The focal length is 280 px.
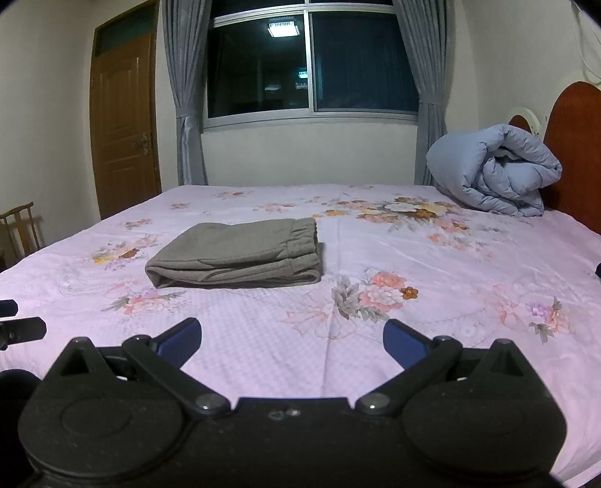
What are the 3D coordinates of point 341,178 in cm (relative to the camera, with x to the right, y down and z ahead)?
(30.8, -55.2, 184.0)

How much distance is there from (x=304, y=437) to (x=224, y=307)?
342 millimetres

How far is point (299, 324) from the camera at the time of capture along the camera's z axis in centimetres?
33.3

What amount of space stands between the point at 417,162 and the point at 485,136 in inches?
40.49

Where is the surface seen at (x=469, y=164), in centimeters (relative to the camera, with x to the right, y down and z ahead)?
(59.2, -32.2, 78.0)

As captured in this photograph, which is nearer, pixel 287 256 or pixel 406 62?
pixel 287 256

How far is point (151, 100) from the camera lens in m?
1.745

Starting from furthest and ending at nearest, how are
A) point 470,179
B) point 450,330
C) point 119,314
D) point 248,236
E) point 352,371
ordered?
point 470,179 → point 248,236 → point 119,314 → point 450,330 → point 352,371

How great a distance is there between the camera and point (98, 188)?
6.844ft

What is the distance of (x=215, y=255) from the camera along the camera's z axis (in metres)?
0.420

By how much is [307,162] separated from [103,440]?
193.1 cm

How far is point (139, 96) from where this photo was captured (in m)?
1.719

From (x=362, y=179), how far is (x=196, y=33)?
1638mm

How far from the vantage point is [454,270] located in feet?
1.444

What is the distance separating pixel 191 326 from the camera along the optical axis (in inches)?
4.59

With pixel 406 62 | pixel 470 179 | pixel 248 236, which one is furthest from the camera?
pixel 406 62

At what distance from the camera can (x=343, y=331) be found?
1.042 ft

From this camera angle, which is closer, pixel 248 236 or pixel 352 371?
pixel 352 371

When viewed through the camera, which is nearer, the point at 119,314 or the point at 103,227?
the point at 119,314

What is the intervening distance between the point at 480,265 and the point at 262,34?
2.094 metres

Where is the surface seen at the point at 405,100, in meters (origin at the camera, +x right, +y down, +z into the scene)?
(0.769, -1.114, 1.620)

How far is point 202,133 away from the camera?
185.6 centimetres

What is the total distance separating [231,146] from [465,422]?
2.068 meters
